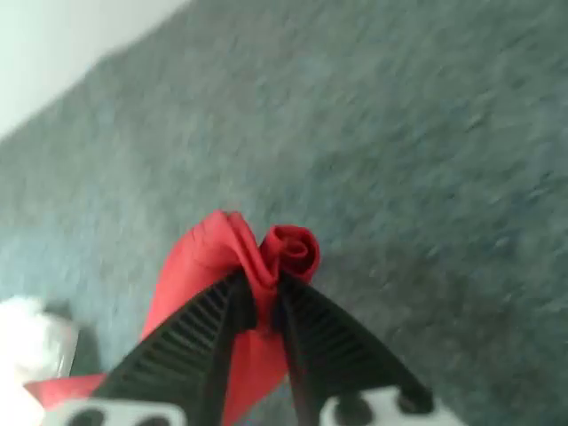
Input: the depth at the spot at pixel (x=555, y=104) in cm? Roughly is fine.
Output: 27
Input: Can you see whether the spot at pixel (x=59, y=201) or the spot at pixel (x=140, y=367) is farther from the camera?
Output: spot at pixel (x=59, y=201)
Input: Is the spot at pixel (x=127, y=310) in excess of 17 cm from the lens? Yes or no?
Output: yes
Input: What depth would a depth sensor at the camera report for the spot at pixel (x=21, y=106) in cm? Roughly is fine.
Output: 42
Input: Could you estimate how far the spot at pixel (x=529, y=18) is from the camera in cm? Roughly is fine.
Output: 29
Input: How far apart are the spot at pixel (x=59, y=201) and the spot at pixel (x=21, y=106) in real space, point to point in cm? Roughly is fine.
Output: 12
